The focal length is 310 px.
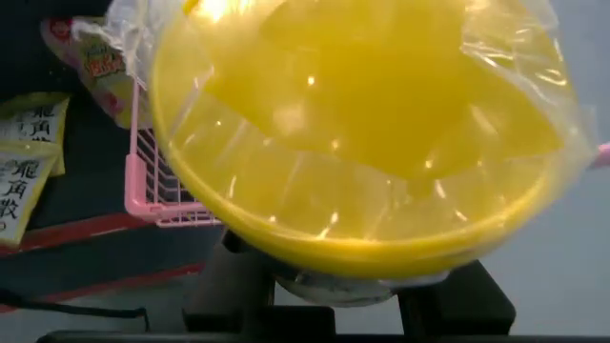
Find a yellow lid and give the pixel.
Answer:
(362, 124)

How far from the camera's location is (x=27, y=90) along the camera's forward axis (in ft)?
2.073

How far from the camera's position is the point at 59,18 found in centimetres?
49.6

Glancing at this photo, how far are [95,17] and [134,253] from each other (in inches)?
26.12

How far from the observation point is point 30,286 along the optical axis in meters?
0.894

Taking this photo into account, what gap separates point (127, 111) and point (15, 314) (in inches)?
31.84

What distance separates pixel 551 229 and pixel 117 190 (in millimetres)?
1330

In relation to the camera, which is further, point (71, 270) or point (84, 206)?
point (71, 270)

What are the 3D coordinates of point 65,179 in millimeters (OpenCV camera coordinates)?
(-444, 13, 588)

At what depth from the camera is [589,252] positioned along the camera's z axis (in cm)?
107.2

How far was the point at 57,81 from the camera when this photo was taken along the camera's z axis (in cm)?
62.6

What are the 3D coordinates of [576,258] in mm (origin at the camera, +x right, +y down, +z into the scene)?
(932, 293, 1064)

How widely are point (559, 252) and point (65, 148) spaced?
145.4 centimetres

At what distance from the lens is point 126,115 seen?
0.589 meters

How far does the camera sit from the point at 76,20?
1.616ft

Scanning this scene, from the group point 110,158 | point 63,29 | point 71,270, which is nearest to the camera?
point 63,29

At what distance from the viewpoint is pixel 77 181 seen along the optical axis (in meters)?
0.587
